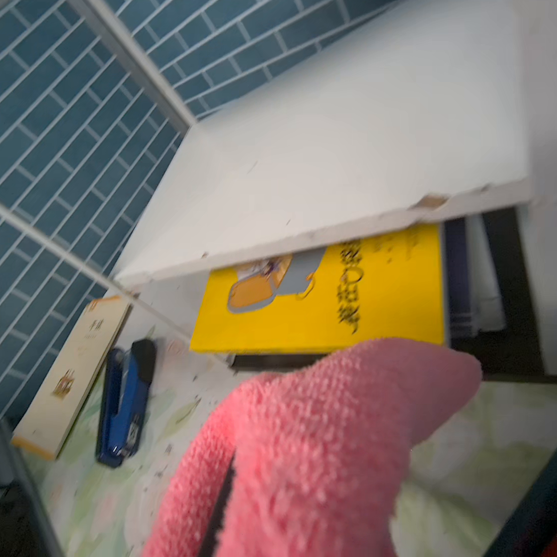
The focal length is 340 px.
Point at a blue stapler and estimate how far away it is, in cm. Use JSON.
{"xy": [129, 367], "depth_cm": 46.6}
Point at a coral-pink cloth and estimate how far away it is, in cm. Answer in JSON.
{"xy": [300, 478], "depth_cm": 6.1}
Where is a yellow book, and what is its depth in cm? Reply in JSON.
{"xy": [320, 300], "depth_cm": 24.3}
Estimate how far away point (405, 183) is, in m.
0.148
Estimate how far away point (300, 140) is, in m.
0.228
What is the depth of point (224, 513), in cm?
6.5
